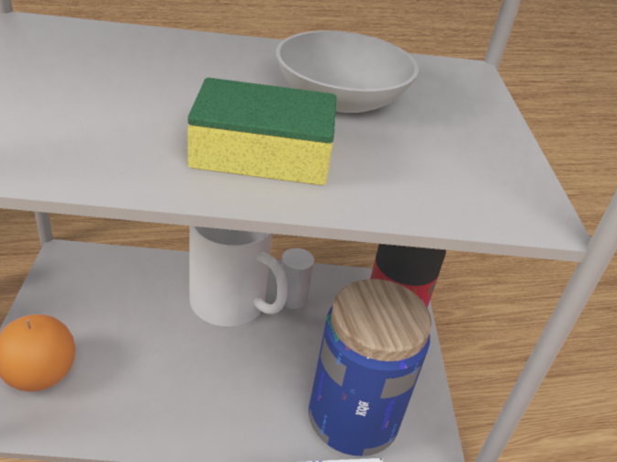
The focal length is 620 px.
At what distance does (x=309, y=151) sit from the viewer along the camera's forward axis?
37.7 centimetres

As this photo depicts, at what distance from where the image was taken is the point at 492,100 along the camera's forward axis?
0.522m

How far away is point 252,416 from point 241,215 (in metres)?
0.274

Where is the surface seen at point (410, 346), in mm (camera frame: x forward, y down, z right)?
(468, 86, 76)

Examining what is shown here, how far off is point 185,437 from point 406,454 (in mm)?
196

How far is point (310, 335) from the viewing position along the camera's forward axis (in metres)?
0.654

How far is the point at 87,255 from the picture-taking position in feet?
2.318

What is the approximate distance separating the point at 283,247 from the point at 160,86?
33.6 cm

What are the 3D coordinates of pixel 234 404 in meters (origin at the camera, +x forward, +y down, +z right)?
(0.575, 0.161, -0.068)

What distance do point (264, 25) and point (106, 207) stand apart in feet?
3.534

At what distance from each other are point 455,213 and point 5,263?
20.86 inches

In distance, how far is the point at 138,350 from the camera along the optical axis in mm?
610

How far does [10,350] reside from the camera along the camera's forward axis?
0.522m

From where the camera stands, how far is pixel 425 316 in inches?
19.41

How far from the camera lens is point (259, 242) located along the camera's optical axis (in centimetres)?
59.3

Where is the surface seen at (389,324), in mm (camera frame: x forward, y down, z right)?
(482, 71, 62)

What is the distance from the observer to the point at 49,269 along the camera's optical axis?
2.237 ft
